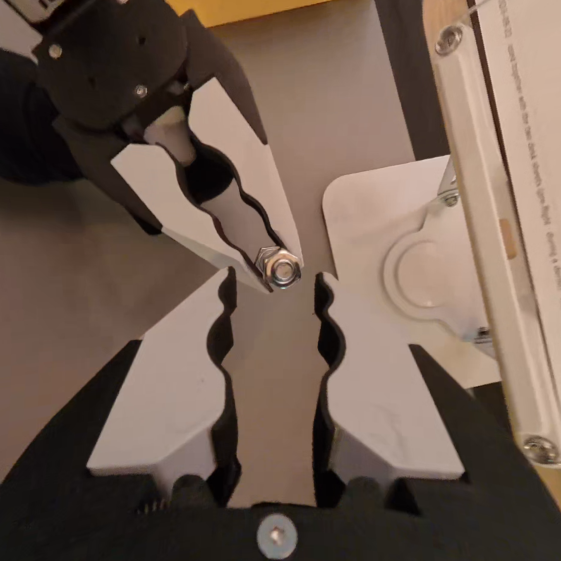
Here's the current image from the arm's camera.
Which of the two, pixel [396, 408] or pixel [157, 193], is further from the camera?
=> Pixel [157, 193].
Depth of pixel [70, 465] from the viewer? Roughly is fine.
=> 6 centimeters.
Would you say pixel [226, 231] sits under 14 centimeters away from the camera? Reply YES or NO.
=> NO.
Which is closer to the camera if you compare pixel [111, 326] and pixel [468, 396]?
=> Pixel [468, 396].
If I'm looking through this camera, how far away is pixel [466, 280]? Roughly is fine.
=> 33 centimeters.
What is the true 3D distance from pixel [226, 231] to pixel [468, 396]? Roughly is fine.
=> 29 centimeters.
